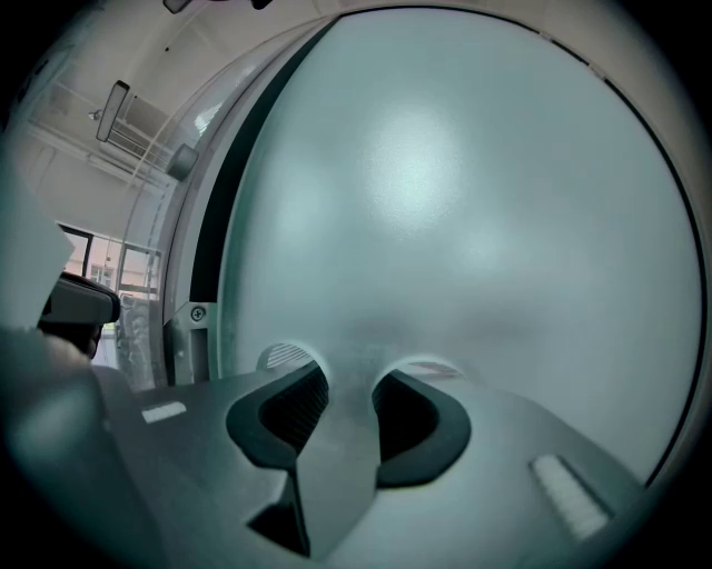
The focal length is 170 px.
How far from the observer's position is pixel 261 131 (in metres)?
0.12
